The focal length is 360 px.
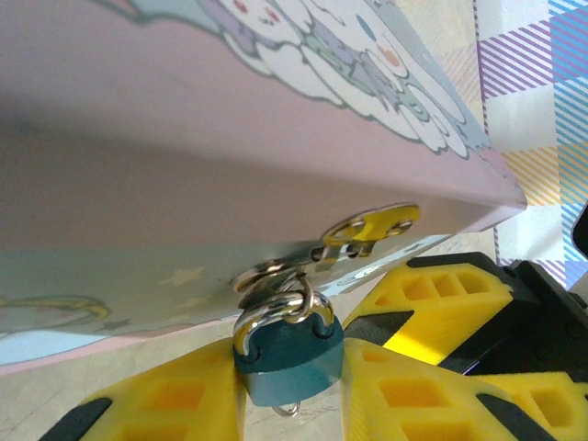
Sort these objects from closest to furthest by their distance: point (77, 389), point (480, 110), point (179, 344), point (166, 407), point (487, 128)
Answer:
point (166, 407), point (77, 389), point (179, 344), point (480, 110), point (487, 128)

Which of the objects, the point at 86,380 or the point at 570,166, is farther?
the point at 570,166

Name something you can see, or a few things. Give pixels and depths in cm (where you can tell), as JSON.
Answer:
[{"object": "pastel pink-and-blue rectangular tin", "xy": [184, 138], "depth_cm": 3.4}, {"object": "silver hasp", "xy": [367, 230]}, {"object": "small teal-bodied padlock", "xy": [289, 354], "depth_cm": 7.7}]

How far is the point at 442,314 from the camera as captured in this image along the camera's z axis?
0.130 meters

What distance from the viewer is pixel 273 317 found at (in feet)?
0.238

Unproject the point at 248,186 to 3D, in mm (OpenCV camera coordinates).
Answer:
(-5, -4, 43)

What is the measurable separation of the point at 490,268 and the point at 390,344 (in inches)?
2.07

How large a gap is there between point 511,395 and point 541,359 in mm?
46

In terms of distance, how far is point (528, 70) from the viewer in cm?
52.2

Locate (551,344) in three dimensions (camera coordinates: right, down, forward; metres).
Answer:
(0.099, 0.047, 0.135)

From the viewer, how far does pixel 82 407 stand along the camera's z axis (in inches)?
2.38

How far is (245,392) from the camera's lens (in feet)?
0.283

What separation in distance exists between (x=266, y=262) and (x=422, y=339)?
99 mm

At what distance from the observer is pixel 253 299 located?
7.5 cm

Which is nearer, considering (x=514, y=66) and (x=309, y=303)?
(x=309, y=303)

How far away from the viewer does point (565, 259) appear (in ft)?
1.788

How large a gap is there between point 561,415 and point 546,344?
4.1 centimetres

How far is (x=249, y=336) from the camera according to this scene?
0.075m
